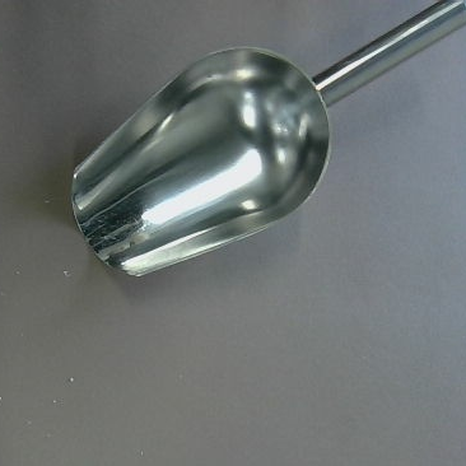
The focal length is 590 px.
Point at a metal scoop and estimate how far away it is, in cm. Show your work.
Pixel: (203, 158)
Edge pixels: (235, 48), (316, 184)
Size in pixels = √((316 - 235)² + (184 - 48)²) = 158 px
Actual size ≈ 8.6 cm
Depth = focal length × actual size / size in pixels = 590 × 8.6 / 158 = 32.1 cm
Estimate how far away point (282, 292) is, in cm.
36.4
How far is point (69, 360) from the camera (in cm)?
35.0
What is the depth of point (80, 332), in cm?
35.1
